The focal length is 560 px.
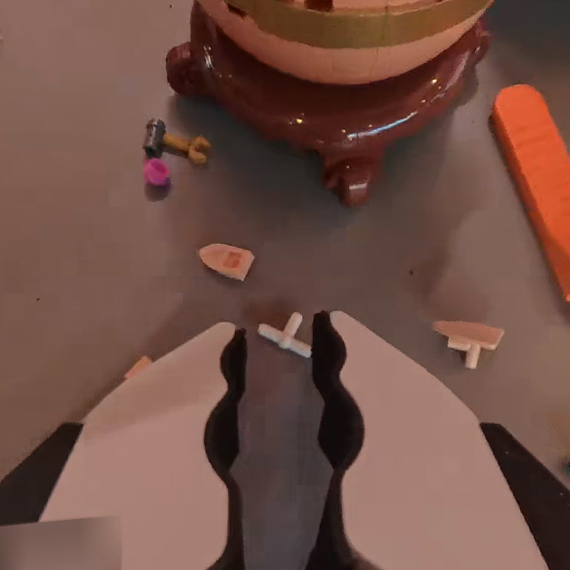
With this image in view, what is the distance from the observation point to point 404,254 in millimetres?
166

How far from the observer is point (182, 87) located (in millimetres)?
177

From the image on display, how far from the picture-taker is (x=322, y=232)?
6.65 inches

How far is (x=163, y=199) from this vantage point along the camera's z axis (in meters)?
0.173

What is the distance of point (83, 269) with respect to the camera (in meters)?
0.164

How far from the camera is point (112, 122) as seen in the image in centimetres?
18.3
